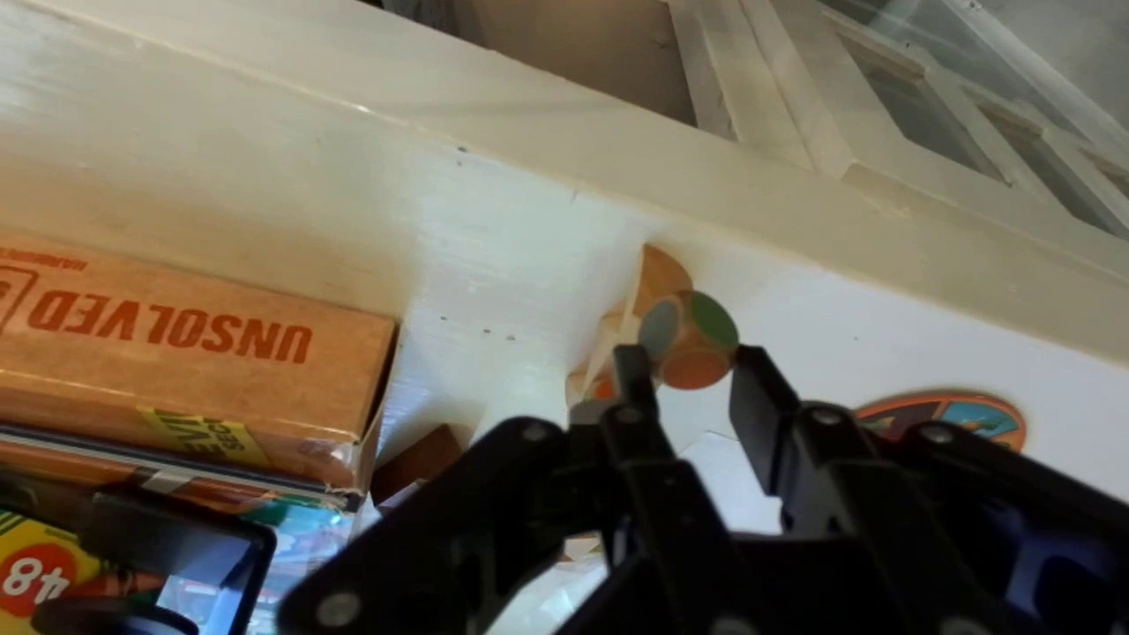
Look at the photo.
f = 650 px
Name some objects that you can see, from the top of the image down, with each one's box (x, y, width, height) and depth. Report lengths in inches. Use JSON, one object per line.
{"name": "orange cardboard box", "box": [0, 231, 396, 259], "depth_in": 7.2}
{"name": "brown wooden block", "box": [620, 244, 73, 98], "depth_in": 7.9}
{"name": "brown wooden block", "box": [565, 370, 21, 37], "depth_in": 9.4}
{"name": "yellow box", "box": [0, 512, 164, 123], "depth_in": 8.1}

